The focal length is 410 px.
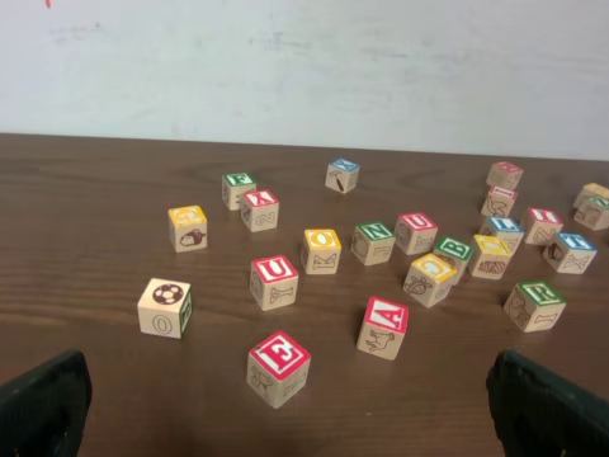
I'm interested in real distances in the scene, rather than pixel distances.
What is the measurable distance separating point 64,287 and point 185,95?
13.03 inches

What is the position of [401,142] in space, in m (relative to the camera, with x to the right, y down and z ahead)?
(0.151, -0.134, 0.651)

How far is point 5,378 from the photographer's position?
0.831ft

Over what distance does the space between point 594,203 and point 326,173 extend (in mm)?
328

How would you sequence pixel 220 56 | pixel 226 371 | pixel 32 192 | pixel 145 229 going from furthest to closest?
1. pixel 220 56
2. pixel 32 192
3. pixel 145 229
4. pixel 226 371

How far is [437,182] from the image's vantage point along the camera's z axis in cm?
57.8

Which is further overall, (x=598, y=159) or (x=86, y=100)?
(x=598, y=159)

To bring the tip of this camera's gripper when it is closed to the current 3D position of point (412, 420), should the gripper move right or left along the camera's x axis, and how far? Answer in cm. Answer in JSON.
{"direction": "right", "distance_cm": 7.6}

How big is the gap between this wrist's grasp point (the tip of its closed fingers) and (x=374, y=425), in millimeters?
199

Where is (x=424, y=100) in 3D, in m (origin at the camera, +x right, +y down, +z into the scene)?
(0.178, -0.190, 0.620)

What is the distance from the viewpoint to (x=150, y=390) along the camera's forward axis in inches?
10.31

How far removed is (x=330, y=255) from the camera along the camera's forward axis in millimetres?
370

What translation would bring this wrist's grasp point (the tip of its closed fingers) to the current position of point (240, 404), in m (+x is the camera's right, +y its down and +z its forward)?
(-0.036, 0.080, 0.168)

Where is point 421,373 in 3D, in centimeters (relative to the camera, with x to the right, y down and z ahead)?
(8.5, 10.6, 30.3)

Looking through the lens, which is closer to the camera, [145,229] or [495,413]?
[495,413]

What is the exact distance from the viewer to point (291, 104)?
59.0cm

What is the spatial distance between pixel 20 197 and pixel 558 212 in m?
0.64

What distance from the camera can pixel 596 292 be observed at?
0.41m

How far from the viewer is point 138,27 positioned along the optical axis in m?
0.51

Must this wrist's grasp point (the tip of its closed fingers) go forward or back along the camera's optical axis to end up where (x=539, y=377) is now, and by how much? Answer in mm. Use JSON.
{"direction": "back", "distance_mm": 17}

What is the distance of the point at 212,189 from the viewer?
0.49 meters

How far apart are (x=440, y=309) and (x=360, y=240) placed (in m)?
0.09

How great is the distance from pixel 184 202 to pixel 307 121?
0.799 ft

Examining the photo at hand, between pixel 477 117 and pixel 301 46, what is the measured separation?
0.980 ft

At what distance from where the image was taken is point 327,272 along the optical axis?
15.02 inches

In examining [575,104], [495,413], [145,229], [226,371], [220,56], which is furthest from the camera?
[575,104]

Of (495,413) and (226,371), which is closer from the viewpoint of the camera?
(495,413)
